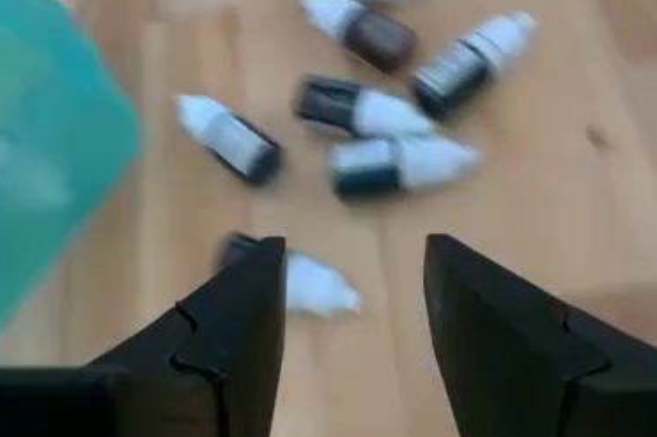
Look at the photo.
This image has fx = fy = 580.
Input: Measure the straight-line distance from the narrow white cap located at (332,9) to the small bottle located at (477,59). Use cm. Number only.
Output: 6
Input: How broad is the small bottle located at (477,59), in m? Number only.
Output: 0.02
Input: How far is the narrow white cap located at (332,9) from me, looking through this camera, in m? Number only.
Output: 0.22
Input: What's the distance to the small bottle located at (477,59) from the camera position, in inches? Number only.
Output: 8
